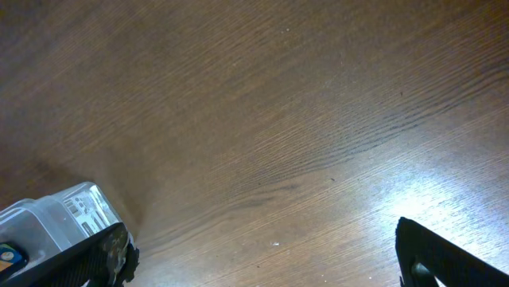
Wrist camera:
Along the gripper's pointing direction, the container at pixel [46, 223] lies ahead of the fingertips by 5 inches.
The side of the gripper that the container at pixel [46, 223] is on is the left.
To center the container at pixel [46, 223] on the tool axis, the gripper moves 8 inches to the left and 5 inches down.
